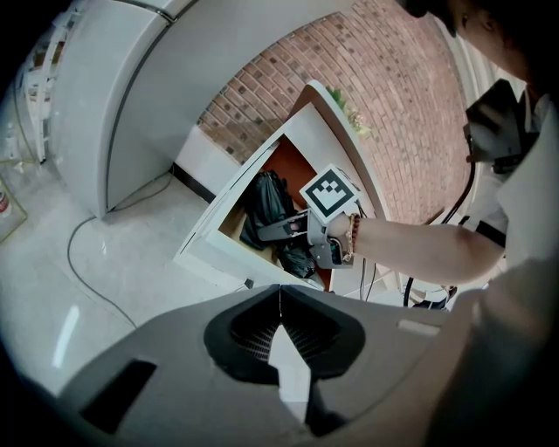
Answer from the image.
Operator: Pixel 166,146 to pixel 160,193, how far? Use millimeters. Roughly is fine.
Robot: My estimate is 268 mm.
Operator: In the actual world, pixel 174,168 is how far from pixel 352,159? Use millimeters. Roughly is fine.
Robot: Estimated: 998 mm.
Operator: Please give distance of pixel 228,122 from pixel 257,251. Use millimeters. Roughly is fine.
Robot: roughly 755 mm
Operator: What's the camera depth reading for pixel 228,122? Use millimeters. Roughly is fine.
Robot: Approximately 627 mm.
